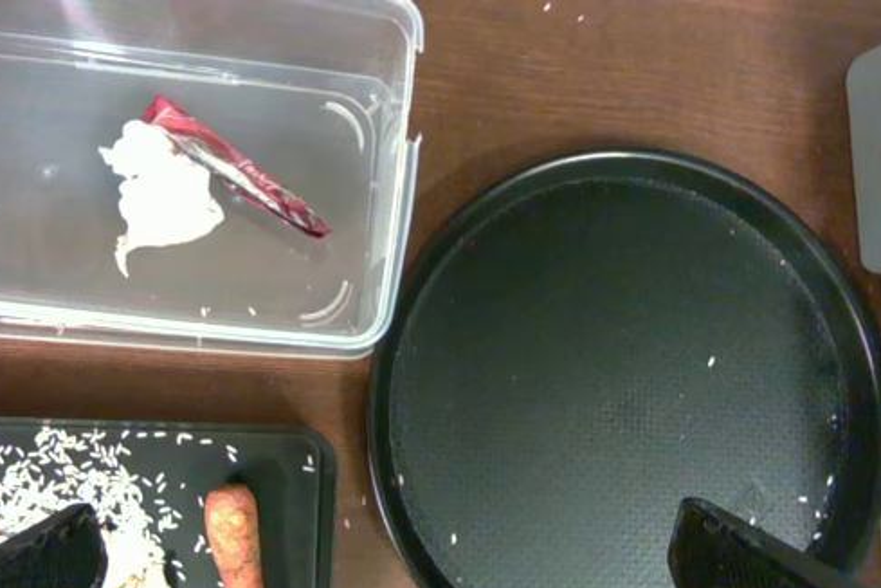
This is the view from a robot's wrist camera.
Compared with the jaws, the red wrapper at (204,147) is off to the left.
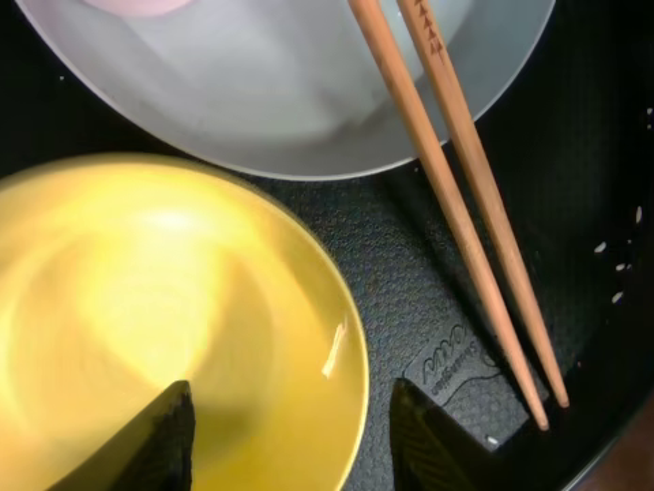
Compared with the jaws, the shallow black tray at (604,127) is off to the right.
